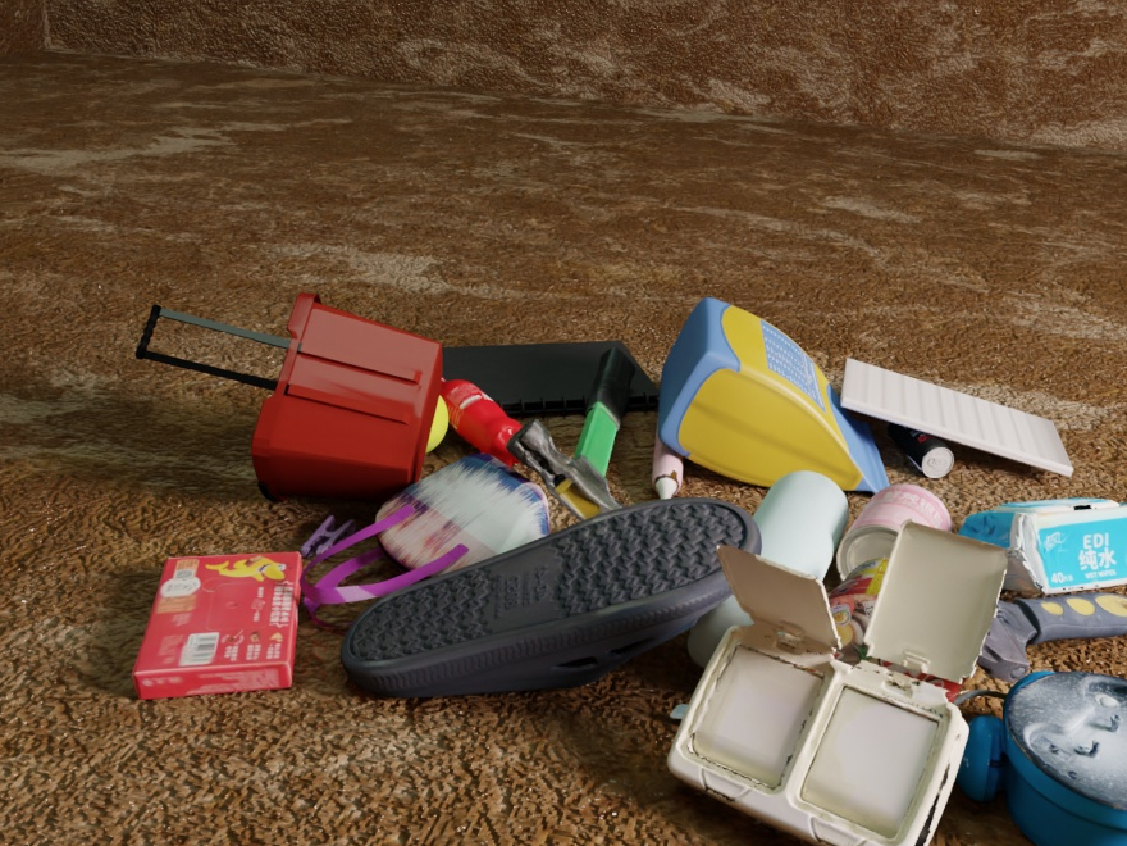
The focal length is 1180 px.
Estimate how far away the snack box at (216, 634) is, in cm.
75.5
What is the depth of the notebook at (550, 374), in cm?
115.9
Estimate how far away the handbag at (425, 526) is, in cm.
81.6
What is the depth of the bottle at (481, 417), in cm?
102.4
